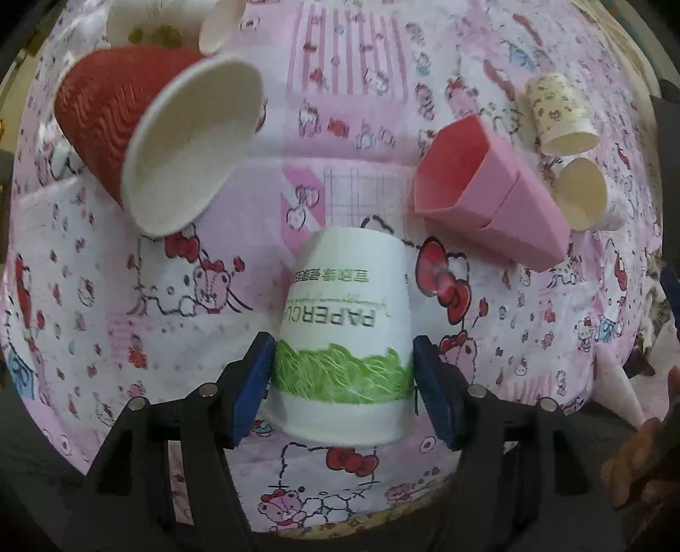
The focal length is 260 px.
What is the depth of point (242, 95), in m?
0.09
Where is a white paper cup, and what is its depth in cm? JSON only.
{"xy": [347, 336], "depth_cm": 9.1}
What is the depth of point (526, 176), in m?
0.10
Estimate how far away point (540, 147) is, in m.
0.18
